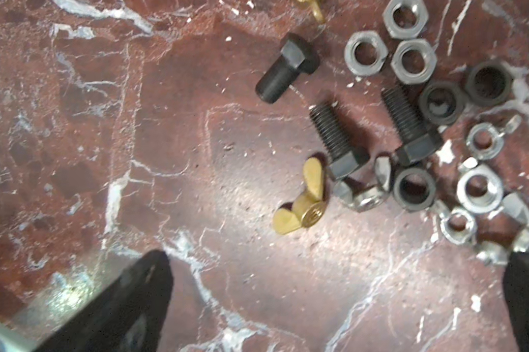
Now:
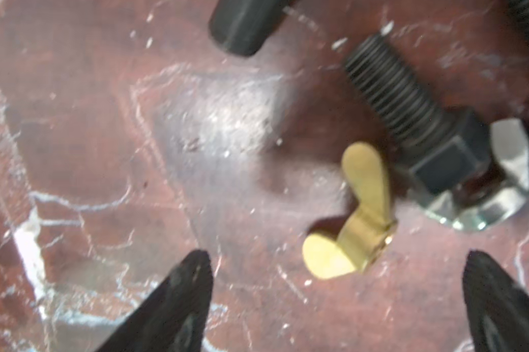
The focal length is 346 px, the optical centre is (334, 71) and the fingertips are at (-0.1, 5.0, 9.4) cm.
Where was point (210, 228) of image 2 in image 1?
[225, 199]
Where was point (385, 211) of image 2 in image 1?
[319, 195]
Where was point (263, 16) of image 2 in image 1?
[279, 88]
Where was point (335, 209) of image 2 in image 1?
[295, 195]
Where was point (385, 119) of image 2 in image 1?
[322, 142]
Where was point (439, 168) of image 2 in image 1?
[339, 167]
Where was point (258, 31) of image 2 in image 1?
[276, 94]
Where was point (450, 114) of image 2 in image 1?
[354, 145]
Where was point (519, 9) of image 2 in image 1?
[388, 104]
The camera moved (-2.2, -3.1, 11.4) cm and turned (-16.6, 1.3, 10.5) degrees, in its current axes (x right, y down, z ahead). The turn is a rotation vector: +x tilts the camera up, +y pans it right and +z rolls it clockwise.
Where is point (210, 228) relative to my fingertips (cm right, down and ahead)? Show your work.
Match in image 1: (225, 199)
Lens distortion: small
With the camera's turn undone = (225, 199) rotated by (16.6, -1.3, -10.5) degrees = (239, 111)
Shift in y = 111 - 228 = -117 px
Pixels from centre = 111 - 71 = 40 px
Depth = (focal length * move down - pixels from centre * move ahead) / shift = (346 * (-3.1) - 40 * 11.4) / (-117) = (-1072.6 - 456) / (-117) = -1528.6 / (-117) = 13.1 cm
Right of the camera ≈ -4.7 cm
Down from the camera ≈ 5.6 cm
From the fingertips = (right, down, depth) - fingertips = (-4.7, 5.6, 13.1) - (-0.1, 5.0, 9.4) = (-4.6, 0.6, 3.7) cm
If I closed now, would that point be between the fingertips? no
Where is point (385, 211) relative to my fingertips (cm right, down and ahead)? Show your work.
Match in image 1: (319, 195)
Lens distortion: small
With the camera's turn undone = (319, 195) rotated by (16.6, -1.3, -10.5) degrees = (325, 92)
Shift in y = 92 - 211 = -119 px
Pixels from centre = 92 - 71 = 21 px
Depth = (focal length * move down - pixels from centre * move ahead) / shift = (346 * (-3.1) - 21 * 11.4) / (-119) = (-1072.6 - 239.4) / (-119) = -1312 / (-119) = 11.0 cm
Right of the camera ≈ 1.6 cm
Down from the camera ≈ 4.2 cm
From the fingertips = (right, down, depth) - fingertips = (1.6, 4.2, 11.0) - (-0.1, 5.0, 9.4) = (1.7, -0.8, 1.6) cm
If I closed now, would that point be between the fingertips? no
